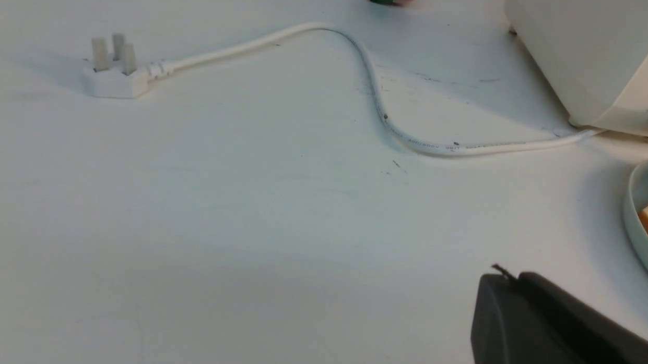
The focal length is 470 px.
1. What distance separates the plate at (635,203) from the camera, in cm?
33.6 centimeters.
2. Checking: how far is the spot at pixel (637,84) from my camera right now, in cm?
34.3 centimeters.
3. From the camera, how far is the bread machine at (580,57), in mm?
392 millimeters.
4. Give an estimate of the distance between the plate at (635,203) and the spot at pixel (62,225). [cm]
36.0 centimeters.
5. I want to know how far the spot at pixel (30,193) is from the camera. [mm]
215 millimeters.
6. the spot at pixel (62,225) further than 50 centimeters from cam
No.
